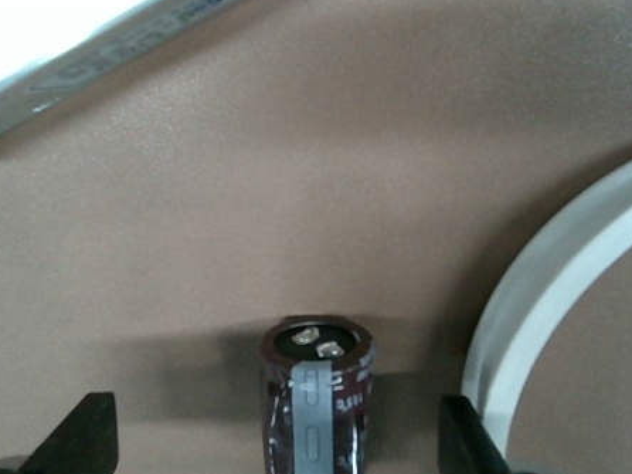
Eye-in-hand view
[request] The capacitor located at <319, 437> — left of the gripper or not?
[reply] nope
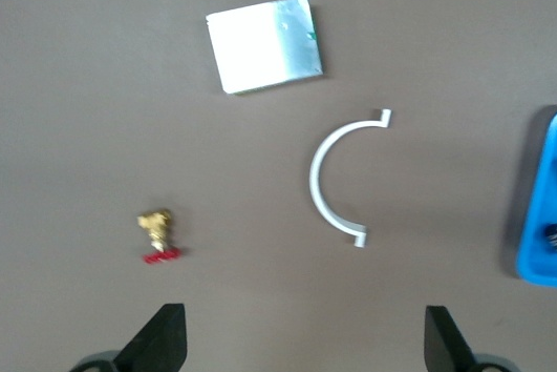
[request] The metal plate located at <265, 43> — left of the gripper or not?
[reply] yep
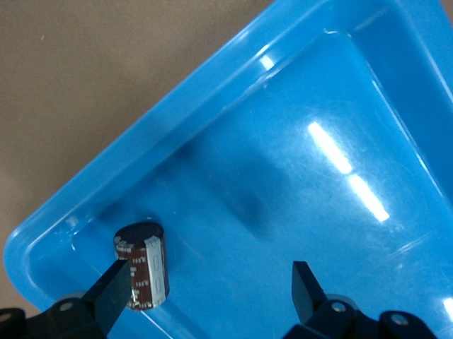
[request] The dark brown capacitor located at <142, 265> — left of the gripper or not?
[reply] yep
